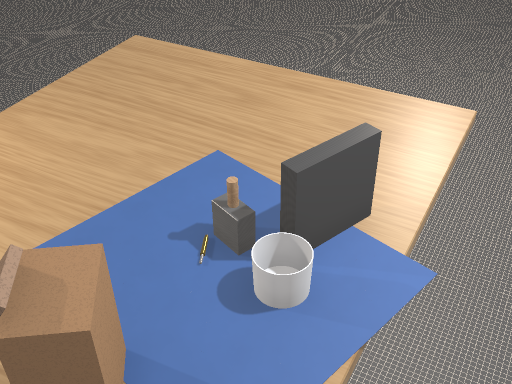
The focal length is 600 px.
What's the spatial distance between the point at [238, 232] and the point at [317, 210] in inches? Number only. 5
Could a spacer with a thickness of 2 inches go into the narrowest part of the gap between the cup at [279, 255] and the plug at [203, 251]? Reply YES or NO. YES
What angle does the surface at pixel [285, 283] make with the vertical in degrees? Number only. 2
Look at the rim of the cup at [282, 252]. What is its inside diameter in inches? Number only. 3
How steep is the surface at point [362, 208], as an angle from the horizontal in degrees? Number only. 90
